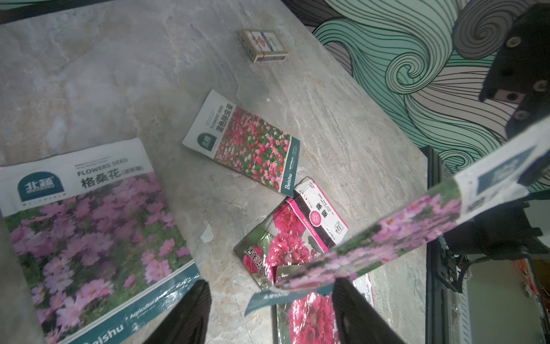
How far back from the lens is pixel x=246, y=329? 0.210 meters
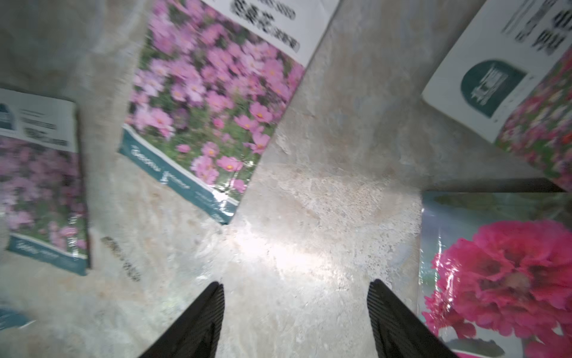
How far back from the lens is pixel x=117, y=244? 0.198 meters
